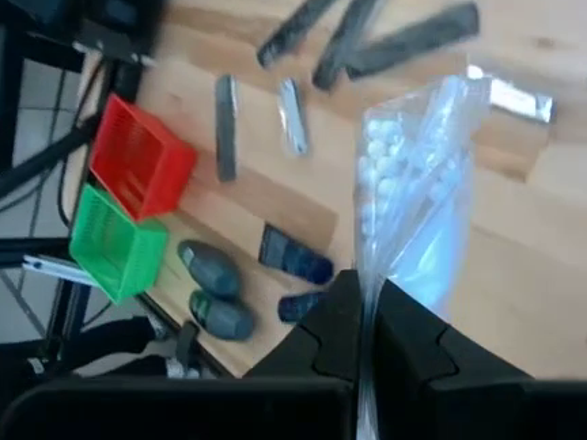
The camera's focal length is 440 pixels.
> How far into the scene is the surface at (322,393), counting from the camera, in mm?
35 mm
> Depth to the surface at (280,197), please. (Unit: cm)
48.2 cm
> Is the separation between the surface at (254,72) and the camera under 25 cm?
No
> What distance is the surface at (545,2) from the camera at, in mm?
315 mm
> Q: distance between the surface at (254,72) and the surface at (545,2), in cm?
30.4 cm
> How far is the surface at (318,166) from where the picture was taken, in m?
0.450 m
